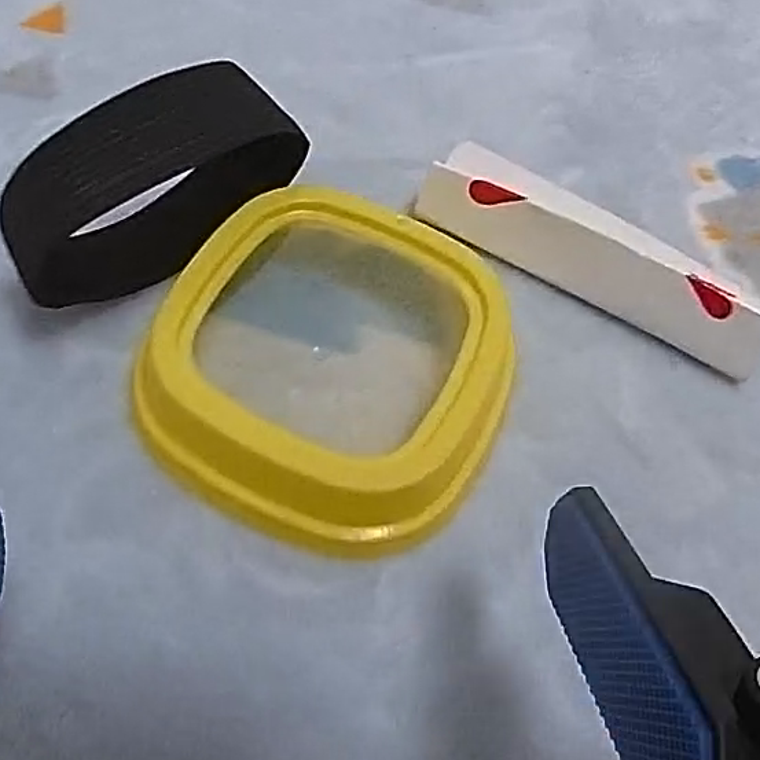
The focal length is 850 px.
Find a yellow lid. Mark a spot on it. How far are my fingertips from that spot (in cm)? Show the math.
Where the fingertips would meet: at (272, 525), depth ≈ 13.1 cm
Yellow lid: at (326, 366), depth ≈ 16.9 cm
Ahead = object depth − fingertip depth = 16.9 − 13.1 = 3.8 cm
Right of the fingertips ≈ 1.1 cm
Down from the fingertips ≈ -2.2 cm
Total distance = √(ahead² + right² + down²) = √(3.8² + 1.1² + (-2.2)²) = 4.5 cm
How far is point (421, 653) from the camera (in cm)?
13.6
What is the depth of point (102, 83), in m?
0.217
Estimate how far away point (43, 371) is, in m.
0.166
